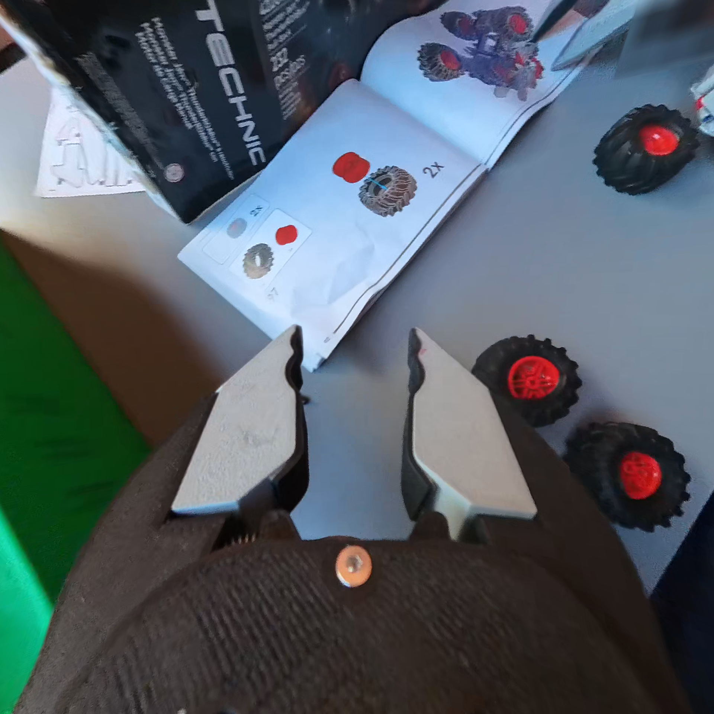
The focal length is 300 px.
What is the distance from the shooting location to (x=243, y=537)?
0.217 ft

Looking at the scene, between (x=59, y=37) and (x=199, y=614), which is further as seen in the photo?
(x=59, y=37)

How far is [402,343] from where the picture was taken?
0.656 ft

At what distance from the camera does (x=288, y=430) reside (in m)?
0.079

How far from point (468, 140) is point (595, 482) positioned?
0.787 ft

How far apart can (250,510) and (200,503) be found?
10 mm

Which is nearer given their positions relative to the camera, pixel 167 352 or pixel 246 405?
pixel 246 405

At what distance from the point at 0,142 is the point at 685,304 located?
0.511 m

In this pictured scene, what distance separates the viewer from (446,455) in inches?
2.87

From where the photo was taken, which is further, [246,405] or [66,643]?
[246,405]

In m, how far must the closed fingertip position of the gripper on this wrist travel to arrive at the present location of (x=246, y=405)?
0.078

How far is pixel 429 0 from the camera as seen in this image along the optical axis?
0.795 feet

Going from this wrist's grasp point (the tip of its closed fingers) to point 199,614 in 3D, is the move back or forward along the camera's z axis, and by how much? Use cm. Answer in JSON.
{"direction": "back", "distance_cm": 10.8}

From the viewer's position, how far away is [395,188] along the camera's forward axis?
8.27 inches

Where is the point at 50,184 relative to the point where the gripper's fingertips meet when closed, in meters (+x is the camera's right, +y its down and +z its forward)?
(-0.224, -0.111, 0.067)

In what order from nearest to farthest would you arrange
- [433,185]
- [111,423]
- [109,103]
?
[109,103] → [111,423] → [433,185]

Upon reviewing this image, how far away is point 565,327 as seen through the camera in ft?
0.668

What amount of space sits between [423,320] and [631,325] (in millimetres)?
142

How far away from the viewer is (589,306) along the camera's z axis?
8.14 inches

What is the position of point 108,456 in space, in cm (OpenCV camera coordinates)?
(-11.8, 4.7, 14.2)

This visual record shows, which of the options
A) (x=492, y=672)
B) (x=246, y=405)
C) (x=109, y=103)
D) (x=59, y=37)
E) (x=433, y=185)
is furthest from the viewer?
(x=433, y=185)

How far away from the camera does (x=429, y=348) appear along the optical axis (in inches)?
4.47

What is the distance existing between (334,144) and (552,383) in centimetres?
21.5

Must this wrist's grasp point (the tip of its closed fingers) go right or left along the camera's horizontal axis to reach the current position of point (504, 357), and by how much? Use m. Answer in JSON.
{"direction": "right", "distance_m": 0.085}

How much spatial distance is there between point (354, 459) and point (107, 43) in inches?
8.89

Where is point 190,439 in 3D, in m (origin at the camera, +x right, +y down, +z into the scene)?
(-0.043, 0.021, 0.077)

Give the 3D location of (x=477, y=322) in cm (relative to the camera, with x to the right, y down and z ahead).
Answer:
(8.2, -2.4, 20.4)
